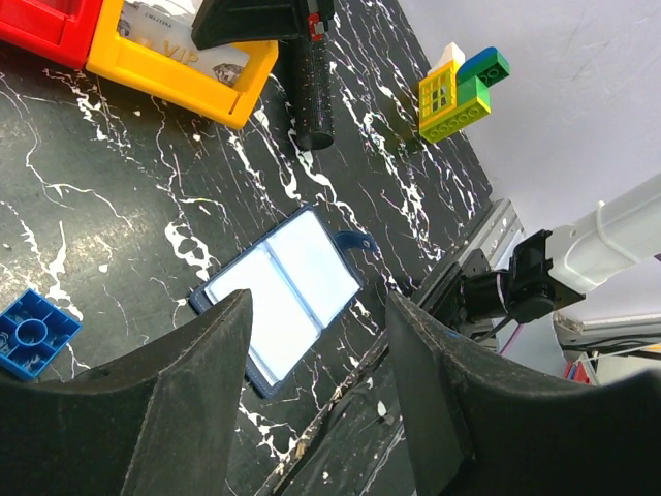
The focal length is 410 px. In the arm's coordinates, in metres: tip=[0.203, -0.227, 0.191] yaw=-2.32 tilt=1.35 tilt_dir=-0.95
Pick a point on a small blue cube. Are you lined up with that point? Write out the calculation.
Small blue cube: pixel (35, 330)
Going straight down, the gripper lands at: (144, 352)
Offset right in the image ~ -0.068 m
Offset up in the image ~ 0.000 m
Image right, in the arm's axes = (cos(yaw), sin(yaw)) = (cos(-2.32), sin(-2.32)) = (-0.681, -0.732)
Image up, in the arm's axes = (-sin(yaw), cos(yaw)) = (0.732, -0.681)
Move = offset right * image right + offset up * image up = -0.068 * (-0.681, -0.732) + 0.000 * (0.732, -0.681) = (0.046, 0.050) m
Goal = tip + move = (0.203, -0.227) + (0.046, 0.050) = (0.249, -0.177) m
Length of the move = sqrt(0.046**2 + 0.050**2) = 0.068 m
Lined up (within 0.02 m)? 0.068 >= 0.02, so no
